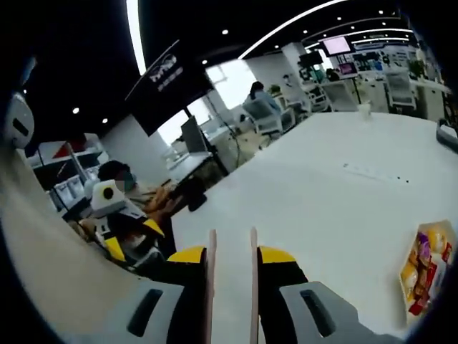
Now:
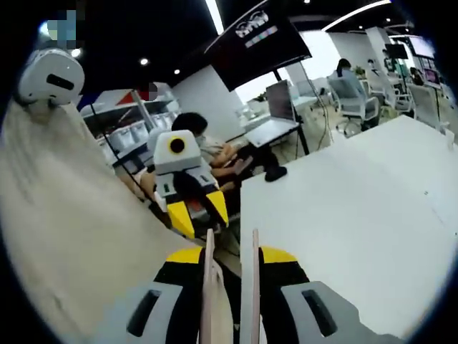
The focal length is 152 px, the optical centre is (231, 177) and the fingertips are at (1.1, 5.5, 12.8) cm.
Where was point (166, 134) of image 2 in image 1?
[98, 184]
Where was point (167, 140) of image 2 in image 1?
[100, 189]
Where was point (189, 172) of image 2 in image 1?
[121, 212]
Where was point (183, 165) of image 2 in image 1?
[114, 207]
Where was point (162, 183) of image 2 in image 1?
[100, 224]
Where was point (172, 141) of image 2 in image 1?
[104, 190]
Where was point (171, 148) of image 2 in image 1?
[104, 195]
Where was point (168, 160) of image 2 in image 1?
[103, 206]
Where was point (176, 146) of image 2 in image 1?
[107, 194]
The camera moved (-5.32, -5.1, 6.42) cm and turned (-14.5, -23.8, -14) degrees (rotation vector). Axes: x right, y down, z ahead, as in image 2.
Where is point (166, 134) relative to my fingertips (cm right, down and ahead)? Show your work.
In image 1: (98, 184)
Lens distortion: too large to triangulate
Depth ≈ 21.5 cm
Right of the camera ≈ -10.1 cm
Down from the camera ≈ -6.7 cm
Offset = (right, down, depth) - fingertips = (-10.1, -6.7, 21.5) - (1.1, 5.5, 12.8) = (-11.2, -12.2, 8.7) cm
Between the fingers? no
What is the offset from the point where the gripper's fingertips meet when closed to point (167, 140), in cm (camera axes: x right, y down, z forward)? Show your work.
In image 1: (100, 189)
Lens distortion: too large to triangulate
Depth ≈ 21.5 cm
Right of the camera ≈ -9.9 cm
Down from the camera ≈ -5.8 cm
Offset = (right, down, depth) - fingertips = (-9.9, -5.8, 21.5) - (1.1, 5.5, 12.8) = (-11.0, -11.3, 8.7) cm
Between the fingers? no
